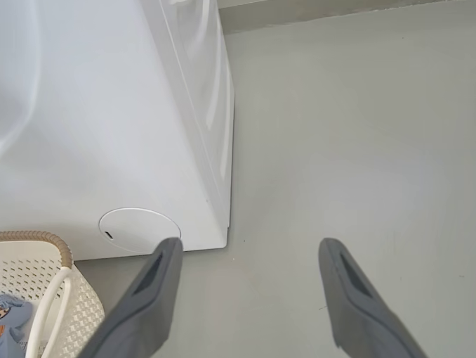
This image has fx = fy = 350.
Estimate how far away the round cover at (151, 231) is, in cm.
44.6
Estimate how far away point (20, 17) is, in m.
0.257
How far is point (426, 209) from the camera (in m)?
0.477
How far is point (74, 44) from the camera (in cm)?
25.7
